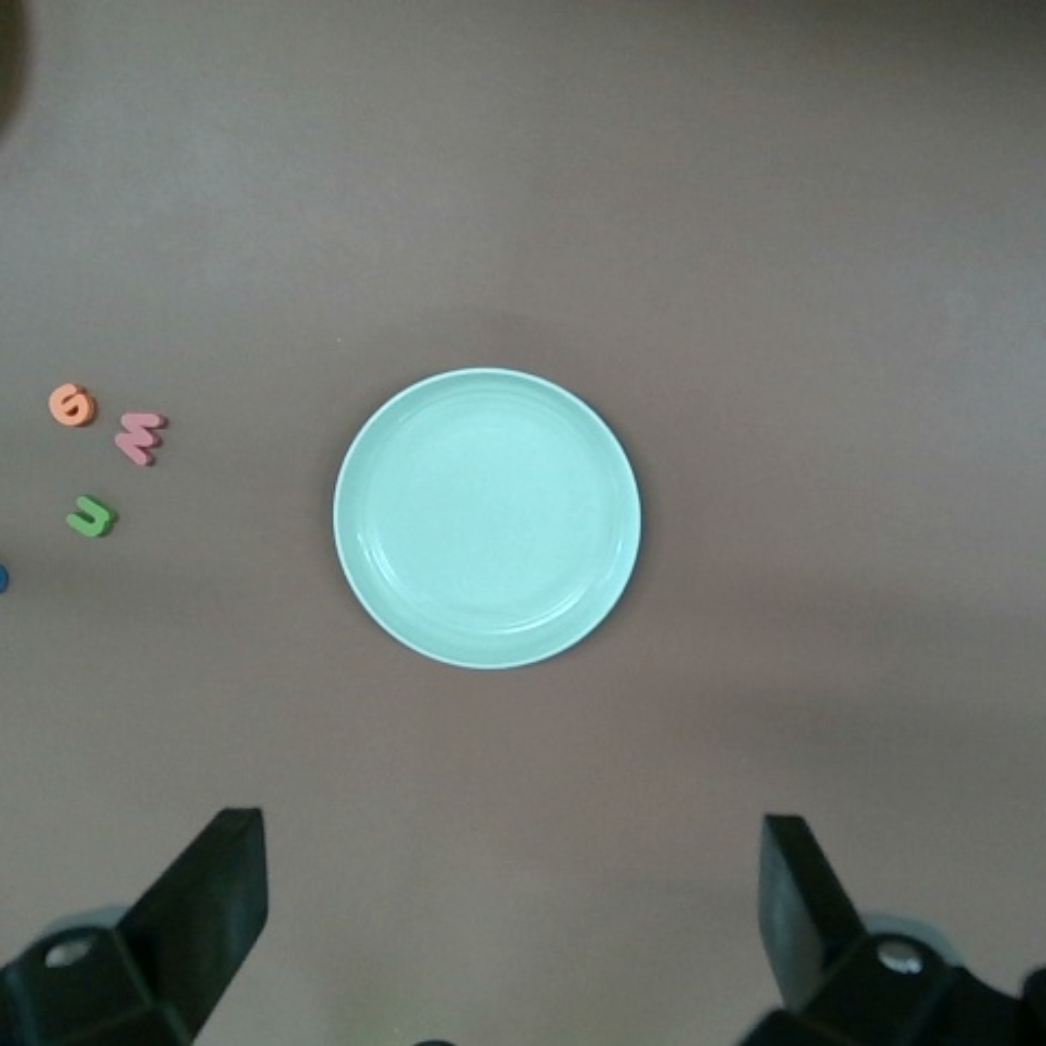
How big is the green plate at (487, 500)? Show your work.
Real size: about 19.9 cm
Edge pixels: (334, 518), (639, 518)
Size in the image = 639 - 334 = 305 px
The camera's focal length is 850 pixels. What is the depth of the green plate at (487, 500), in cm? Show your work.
Depth = focal length * real size / size in the image = 850 * 19.9 / 305 = 55.5 cm
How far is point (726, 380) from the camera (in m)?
0.56
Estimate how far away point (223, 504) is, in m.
0.57
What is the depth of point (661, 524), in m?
0.57
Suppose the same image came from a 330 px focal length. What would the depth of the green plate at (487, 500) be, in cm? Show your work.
Depth = focal length * real size / size in the image = 330 * 19.9 / 305 = 21.5 cm
